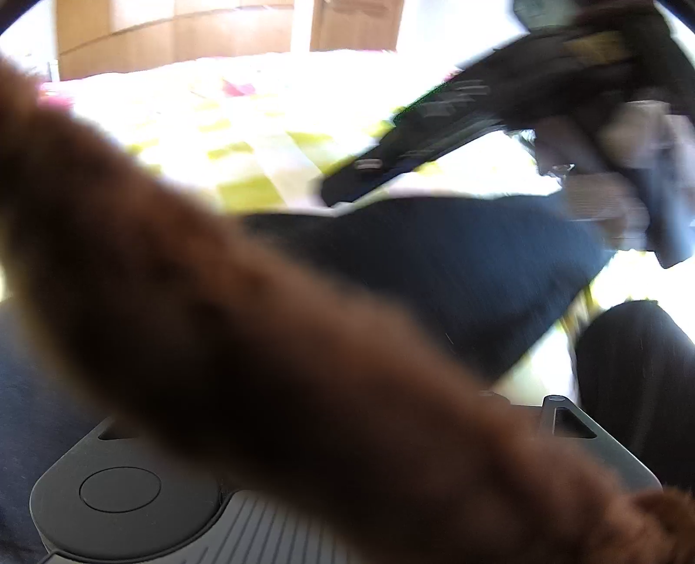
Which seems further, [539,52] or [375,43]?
[375,43]

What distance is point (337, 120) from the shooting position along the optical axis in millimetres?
417

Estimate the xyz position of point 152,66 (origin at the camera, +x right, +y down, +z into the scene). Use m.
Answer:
(-1.267, -1.520, 1.426)

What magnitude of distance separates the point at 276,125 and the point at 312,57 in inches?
28.05

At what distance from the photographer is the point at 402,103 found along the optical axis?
1.743 feet

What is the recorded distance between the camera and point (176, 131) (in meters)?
0.378

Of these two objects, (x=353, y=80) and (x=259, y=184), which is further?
(x=353, y=80)

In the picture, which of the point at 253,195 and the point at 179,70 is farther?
the point at 179,70

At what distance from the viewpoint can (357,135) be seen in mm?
385

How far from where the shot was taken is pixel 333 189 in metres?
0.178

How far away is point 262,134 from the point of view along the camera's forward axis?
1.196 ft

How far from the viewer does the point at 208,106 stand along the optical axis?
458mm

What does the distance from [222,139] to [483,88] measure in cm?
34.2

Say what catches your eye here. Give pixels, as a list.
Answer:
- brown sleeve (243, 355)

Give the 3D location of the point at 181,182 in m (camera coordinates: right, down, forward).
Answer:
(-0.163, -0.115, 0.278)

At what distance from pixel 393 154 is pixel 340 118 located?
34.0 centimetres

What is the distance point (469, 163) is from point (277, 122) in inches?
10.47

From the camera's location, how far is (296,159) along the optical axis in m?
0.321
